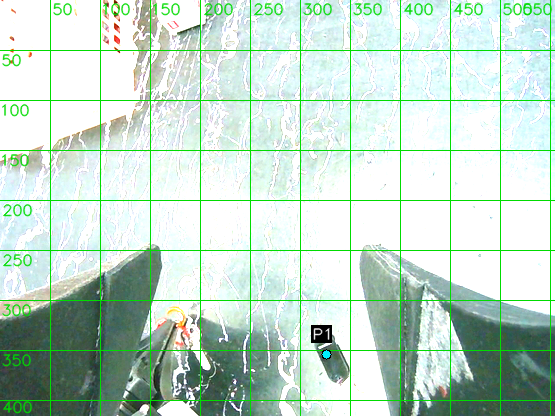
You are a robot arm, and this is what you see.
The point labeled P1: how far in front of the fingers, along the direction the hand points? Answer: Approx. 22 mm
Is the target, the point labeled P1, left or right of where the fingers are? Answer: Right
